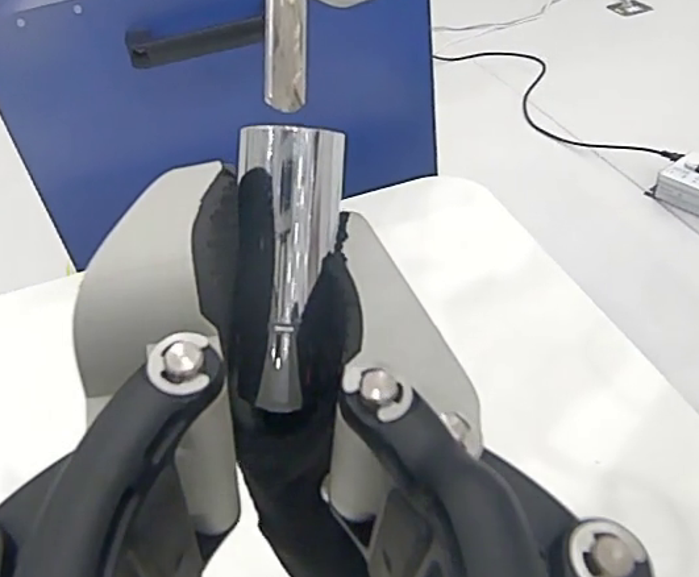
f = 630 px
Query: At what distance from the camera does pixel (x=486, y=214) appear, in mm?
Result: 554 millimetres.
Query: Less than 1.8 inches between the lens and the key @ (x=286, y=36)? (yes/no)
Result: No.
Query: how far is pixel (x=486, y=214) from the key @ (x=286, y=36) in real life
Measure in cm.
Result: I get 46.3 centimetres.
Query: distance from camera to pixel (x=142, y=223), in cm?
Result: 10.3 centimetres from the camera.
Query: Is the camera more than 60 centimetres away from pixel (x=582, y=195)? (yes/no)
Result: Yes.
